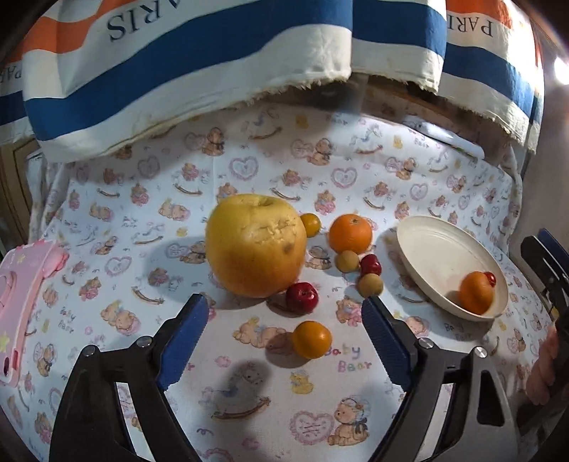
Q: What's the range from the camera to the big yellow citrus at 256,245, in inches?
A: roughly 5.8 inches
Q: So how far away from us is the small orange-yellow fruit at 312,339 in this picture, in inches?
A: roughly 5.2 inches
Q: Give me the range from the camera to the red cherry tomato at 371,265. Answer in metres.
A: roughly 0.201 metres
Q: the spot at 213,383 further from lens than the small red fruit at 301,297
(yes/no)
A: no
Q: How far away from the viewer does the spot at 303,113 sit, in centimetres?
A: roughly 22.7 centimetres
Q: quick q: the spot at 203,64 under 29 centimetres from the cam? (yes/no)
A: yes
